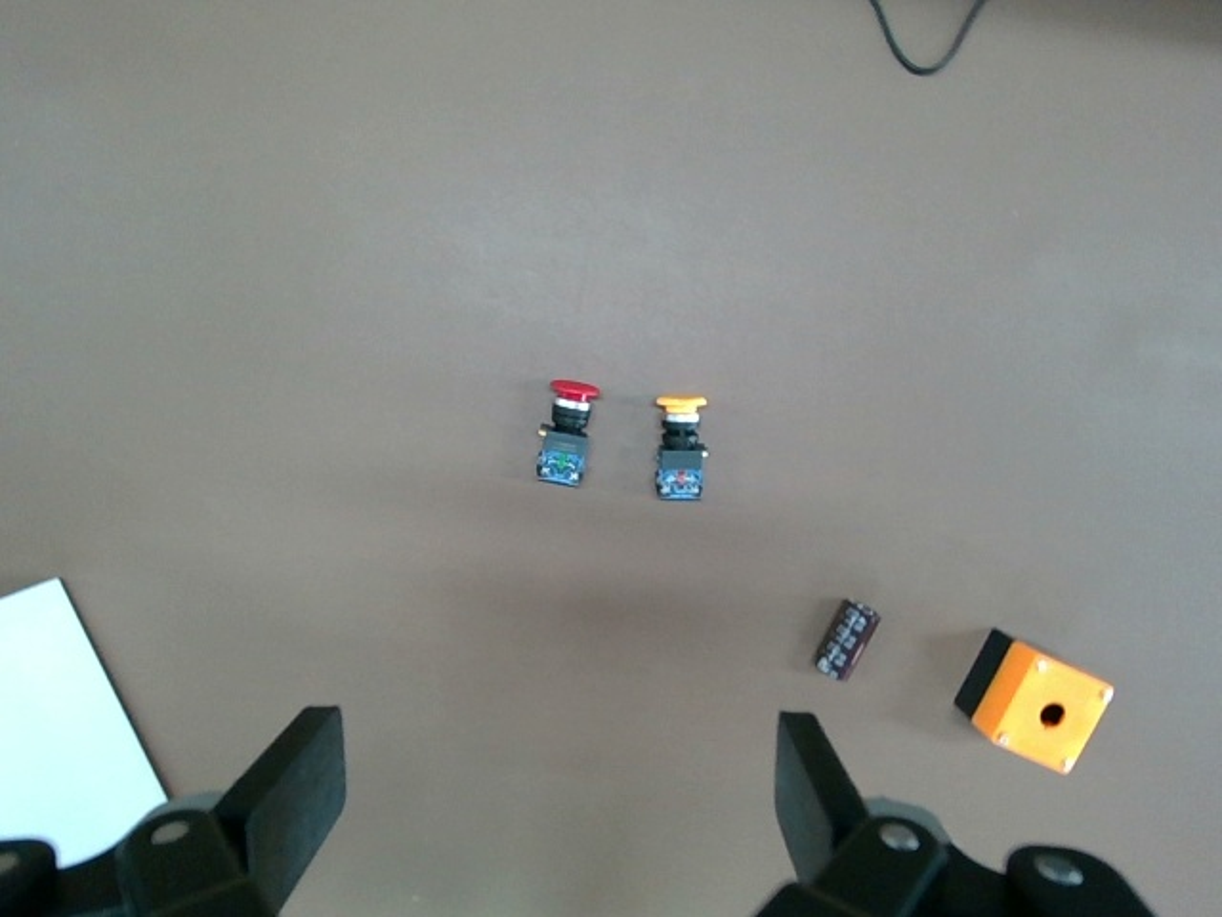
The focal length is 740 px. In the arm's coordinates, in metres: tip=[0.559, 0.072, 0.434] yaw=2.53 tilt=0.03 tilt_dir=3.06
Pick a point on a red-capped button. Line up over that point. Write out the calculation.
Red-capped button: pixel (569, 390)
Where the gripper would land: (583, 481)
Error right in the picture: about -0.009 m
Error up in the picture: about 0.072 m
Picture right, in the arm's axes = (cos(yaw), sin(yaw)) = (cos(2.53), sin(2.53)) = (-0.819, 0.574)
Picture up, in the arm's axes = (-sin(yaw), cos(yaw)) = (-0.574, -0.819)
Move = error right * picture right + error up * picture up = -0.009 * (-0.819, 0.574) + 0.072 * (-0.574, -0.819) = (-0.034, -0.064) m
Goal = tip + move = (0.559, 0.072) + (-0.034, -0.064) = (0.525, 0.008) m
Distance to move = sqrt((-0.034)^2 + (-0.064)^2) = 0.072 m
Already lined up (within 0.02 m)? 0.072 >= 0.02, so no
